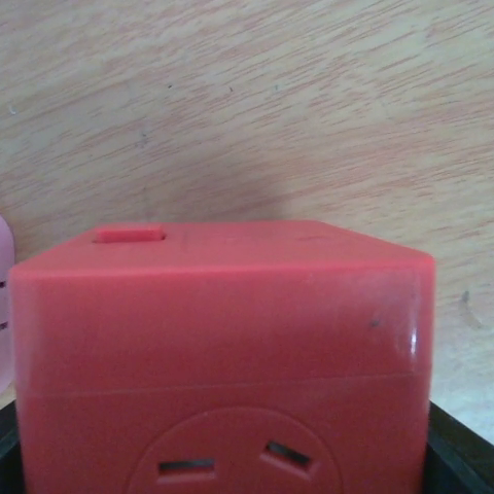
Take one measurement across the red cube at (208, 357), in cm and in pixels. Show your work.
Physical size: about 5.5 cm
Edge pixels: (16, 357), (430, 357)
Size in pixels = 430 - 16 = 414 px
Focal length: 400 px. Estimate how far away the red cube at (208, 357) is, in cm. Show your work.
Distance from the camera = focal length * physical size / size in pixels = 400 * 5.5 / 414 = 5.3 cm
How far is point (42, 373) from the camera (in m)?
0.051
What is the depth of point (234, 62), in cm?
12.0
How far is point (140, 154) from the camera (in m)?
0.123
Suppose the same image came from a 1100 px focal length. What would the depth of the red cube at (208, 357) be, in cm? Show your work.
Distance from the camera = focal length * physical size / size in pixels = 1100 * 5.5 / 414 = 14.6 cm
